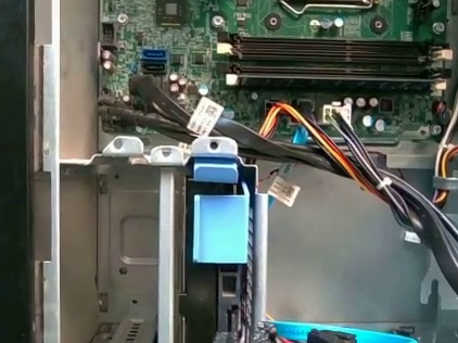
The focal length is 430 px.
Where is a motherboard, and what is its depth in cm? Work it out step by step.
Pixel: (316, 14)
Edge pixels: (101, 30), (446, 30)
Span in the image = 446 - 101 = 345 px
Physical span ≈ 24.0 cm
Depth = focal length × physical span / span in the image = 430 × 24.0 / 345 = 29.9 cm
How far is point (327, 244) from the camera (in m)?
0.326
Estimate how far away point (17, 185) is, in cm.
14.3
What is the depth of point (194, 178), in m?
0.158
